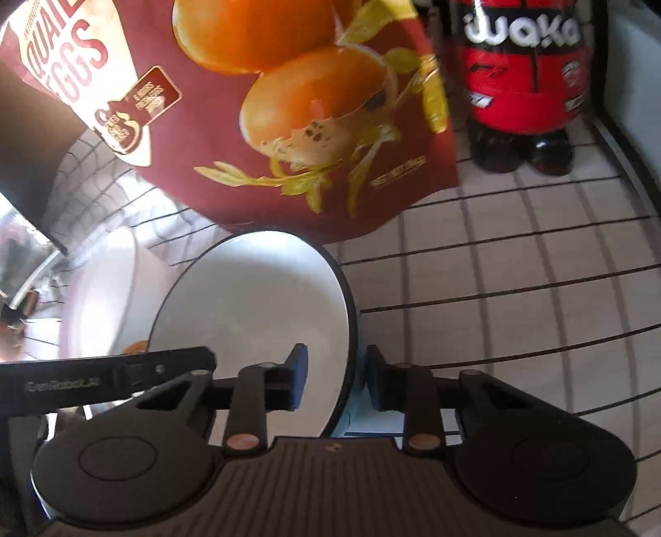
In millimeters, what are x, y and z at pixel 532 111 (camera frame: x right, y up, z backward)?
(116, 97, -132)

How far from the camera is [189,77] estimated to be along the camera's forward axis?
4.74 inches

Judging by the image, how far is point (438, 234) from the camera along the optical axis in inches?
7.99

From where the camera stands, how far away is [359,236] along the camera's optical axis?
9.03 inches

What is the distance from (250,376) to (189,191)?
0.159m

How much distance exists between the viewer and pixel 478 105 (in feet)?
0.495

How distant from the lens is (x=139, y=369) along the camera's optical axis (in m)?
0.121

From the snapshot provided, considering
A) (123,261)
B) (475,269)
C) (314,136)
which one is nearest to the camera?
(314,136)

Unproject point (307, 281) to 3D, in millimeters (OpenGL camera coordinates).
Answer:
(-12, -2, -143)

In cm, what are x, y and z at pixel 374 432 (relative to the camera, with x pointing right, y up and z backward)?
(2.3, -8.9, -16.1)

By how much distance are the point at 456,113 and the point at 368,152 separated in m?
0.127

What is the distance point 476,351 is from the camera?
0.158 m

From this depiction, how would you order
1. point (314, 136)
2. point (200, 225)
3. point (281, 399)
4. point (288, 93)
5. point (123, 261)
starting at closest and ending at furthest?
point (281, 399) < point (288, 93) < point (314, 136) < point (123, 261) < point (200, 225)

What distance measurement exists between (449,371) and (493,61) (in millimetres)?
174

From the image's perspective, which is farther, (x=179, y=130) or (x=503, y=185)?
(x=503, y=185)

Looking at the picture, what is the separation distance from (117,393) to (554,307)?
0.232m

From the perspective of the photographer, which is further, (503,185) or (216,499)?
(503,185)

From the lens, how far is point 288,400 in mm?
87

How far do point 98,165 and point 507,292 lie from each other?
0.499 meters

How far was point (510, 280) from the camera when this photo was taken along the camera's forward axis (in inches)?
6.57

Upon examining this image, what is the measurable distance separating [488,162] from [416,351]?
0.149 metres

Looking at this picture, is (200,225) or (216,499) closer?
(216,499)

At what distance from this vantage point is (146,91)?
0.407 feet
